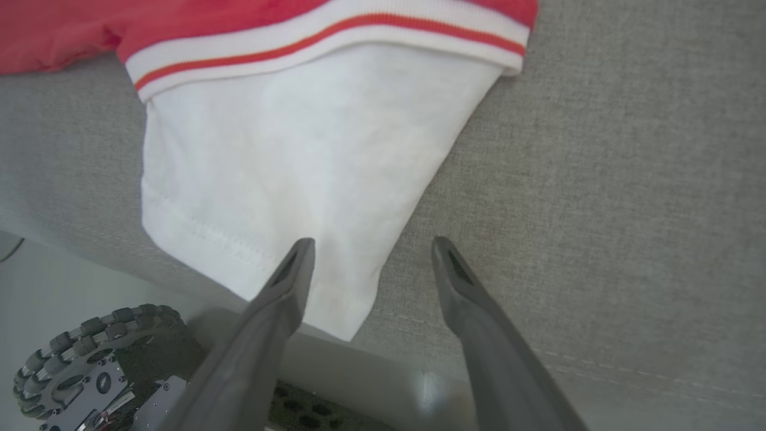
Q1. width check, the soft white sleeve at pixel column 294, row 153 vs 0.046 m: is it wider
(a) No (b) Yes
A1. (b)

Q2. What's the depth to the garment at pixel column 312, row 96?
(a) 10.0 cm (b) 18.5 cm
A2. (a)

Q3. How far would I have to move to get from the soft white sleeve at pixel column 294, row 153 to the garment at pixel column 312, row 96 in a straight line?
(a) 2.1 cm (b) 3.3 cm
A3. (a)

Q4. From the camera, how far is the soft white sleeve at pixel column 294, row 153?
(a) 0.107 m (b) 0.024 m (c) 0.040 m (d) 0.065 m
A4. (a)

